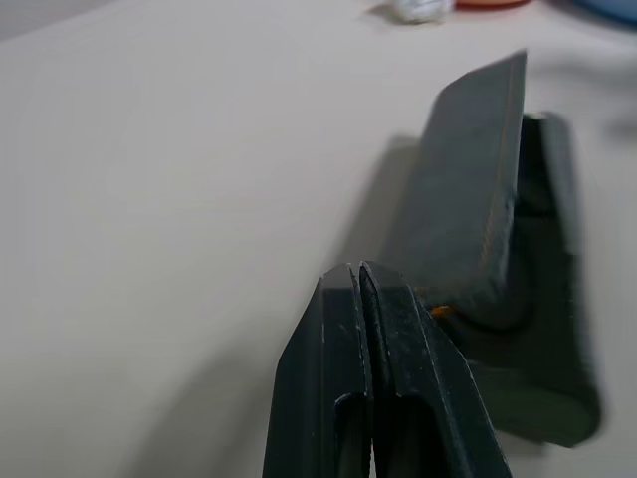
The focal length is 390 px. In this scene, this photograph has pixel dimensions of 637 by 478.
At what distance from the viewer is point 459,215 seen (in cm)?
13.2

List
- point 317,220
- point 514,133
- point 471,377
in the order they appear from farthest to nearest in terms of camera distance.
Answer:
point 317,220 > point 514,133 > point 471,377

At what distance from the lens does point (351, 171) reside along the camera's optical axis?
0.201 m

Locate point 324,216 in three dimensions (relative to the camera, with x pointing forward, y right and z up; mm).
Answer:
(179, 3, 11)

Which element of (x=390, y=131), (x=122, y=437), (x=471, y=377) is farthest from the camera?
(x=390, y=131)

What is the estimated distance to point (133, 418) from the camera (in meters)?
0.118

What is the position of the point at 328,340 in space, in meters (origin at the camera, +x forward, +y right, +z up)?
(0.065, 0.002, -0.016)

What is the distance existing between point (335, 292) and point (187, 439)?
2.96 inches

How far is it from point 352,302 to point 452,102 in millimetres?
156

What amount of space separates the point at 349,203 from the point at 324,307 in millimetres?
117

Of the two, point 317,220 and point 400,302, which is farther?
point 317,220

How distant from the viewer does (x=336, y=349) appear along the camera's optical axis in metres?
0.064

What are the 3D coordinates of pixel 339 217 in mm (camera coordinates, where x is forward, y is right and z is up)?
(178, 10, 10)

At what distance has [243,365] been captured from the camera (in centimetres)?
13.0

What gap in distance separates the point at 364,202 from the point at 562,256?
0.287 feet

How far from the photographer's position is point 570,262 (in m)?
0.115

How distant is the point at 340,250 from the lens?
0.165 m

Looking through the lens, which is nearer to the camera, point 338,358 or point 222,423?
point 338,358

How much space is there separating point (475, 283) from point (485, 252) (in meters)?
0.011

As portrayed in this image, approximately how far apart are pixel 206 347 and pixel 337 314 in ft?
0.262

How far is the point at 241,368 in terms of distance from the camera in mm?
130

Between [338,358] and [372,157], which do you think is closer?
[338,358]

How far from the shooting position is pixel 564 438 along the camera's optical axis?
103 millimetres
